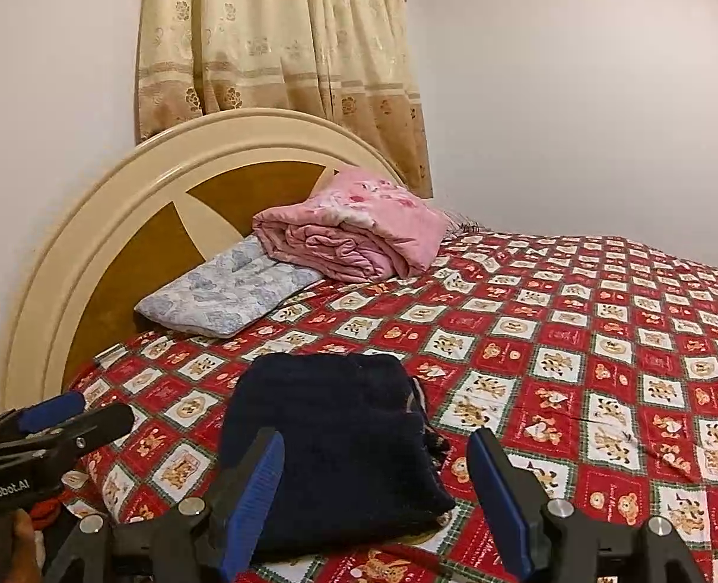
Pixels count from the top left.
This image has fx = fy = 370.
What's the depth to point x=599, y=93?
152.9 centimeters
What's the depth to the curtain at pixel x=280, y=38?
109.3 centimeters
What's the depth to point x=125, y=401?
54.3 centimeters
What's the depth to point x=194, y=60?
87.2 centimeters
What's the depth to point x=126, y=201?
76.1 centimeters
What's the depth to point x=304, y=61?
120.3 centimeters
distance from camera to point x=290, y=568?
25.4 centimeters
